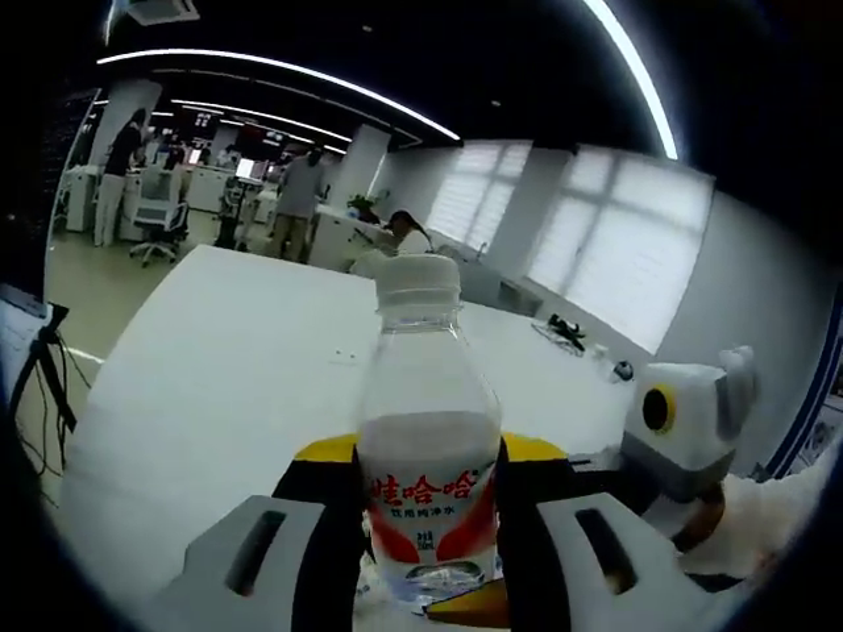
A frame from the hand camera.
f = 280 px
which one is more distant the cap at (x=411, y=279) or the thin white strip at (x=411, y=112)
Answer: thin white strip
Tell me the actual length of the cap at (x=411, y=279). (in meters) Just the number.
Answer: 0.03
